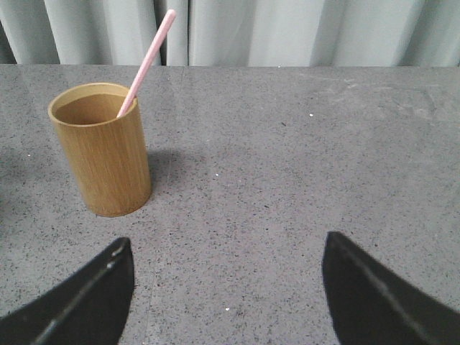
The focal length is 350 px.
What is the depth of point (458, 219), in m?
0.416
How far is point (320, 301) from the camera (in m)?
0.338
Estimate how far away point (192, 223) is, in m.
0.402
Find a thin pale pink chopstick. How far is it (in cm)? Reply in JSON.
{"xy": [169, 16], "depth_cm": 31.1}
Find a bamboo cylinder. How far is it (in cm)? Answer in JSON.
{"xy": [103, 145], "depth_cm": 33.3}
